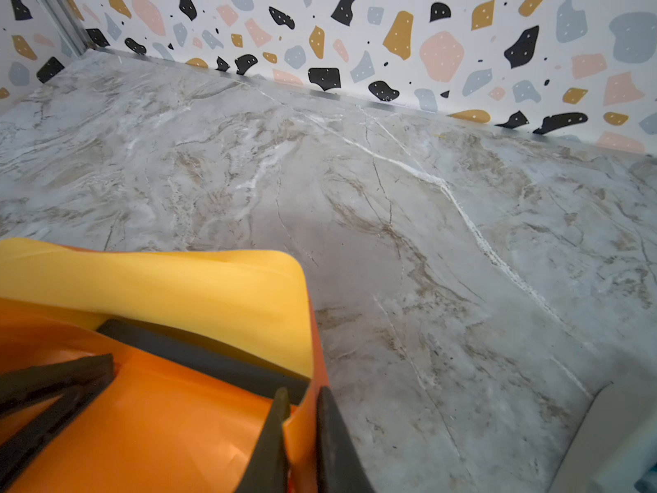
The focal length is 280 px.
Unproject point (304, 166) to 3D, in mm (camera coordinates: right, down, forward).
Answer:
(-34, -99, 367)

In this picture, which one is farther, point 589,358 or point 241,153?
point 241,153

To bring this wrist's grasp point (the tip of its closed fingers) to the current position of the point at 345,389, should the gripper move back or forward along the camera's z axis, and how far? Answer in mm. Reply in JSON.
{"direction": "forward", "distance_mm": 146}

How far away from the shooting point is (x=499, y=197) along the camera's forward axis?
0.35 metres

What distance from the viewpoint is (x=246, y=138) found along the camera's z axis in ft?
1.28

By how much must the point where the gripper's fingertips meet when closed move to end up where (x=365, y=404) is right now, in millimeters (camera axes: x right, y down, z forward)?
(38, 73, 141)

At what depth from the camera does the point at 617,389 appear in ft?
0.79

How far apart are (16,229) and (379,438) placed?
0.46 metres

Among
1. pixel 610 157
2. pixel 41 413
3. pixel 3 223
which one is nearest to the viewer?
pixel 41 413

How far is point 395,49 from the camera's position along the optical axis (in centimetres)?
40.9

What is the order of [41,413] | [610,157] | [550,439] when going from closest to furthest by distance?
[41,413], [550,439], [610,157]

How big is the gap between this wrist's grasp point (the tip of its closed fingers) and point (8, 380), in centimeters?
10.1

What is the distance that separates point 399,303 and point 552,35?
1.169ft

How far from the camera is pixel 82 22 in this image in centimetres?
50.6

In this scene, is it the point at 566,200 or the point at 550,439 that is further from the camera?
the point at 566,200

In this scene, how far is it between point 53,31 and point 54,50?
31 mm

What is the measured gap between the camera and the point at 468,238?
321mm

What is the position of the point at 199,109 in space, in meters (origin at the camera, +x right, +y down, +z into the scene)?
(-0.207, -0.203, 0.421)

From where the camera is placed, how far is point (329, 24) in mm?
405

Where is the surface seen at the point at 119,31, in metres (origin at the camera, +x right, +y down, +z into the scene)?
(-0.412, -0.393, 0.502)

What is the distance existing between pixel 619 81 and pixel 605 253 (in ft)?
0.69

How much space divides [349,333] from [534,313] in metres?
0.18

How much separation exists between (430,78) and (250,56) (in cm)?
30.3

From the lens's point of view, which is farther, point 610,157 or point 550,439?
point 610,157

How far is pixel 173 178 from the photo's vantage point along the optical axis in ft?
1.15

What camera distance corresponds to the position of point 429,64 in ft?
1.35

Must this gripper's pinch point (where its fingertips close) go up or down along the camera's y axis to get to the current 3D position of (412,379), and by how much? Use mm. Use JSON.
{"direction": "down", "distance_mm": 57}
